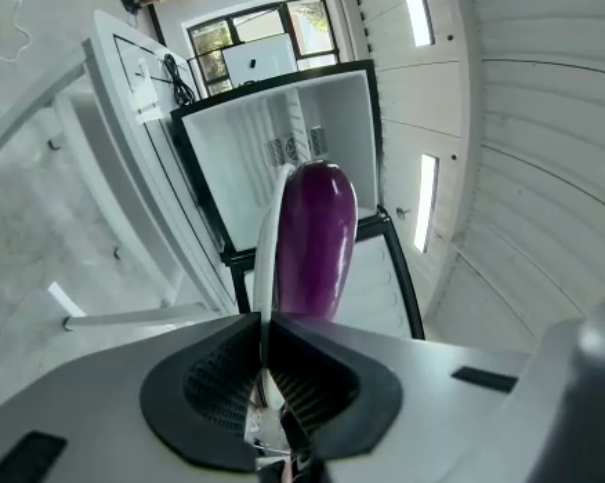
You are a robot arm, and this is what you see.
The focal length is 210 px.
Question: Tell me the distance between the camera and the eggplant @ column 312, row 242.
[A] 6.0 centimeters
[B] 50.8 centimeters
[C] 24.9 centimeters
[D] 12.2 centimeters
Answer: [D] 12.2 centimeters

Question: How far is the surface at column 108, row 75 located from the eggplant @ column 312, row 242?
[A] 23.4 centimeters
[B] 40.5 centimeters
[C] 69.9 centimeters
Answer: [B] 40.5 centimeters

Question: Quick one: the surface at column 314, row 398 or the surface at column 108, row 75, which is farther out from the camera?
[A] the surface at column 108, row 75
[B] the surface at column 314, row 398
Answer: [A] the surface at column 108, row 75

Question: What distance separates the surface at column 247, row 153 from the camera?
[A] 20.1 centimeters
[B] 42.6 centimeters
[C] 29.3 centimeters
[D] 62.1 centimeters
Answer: [D] 62.1 centimeters

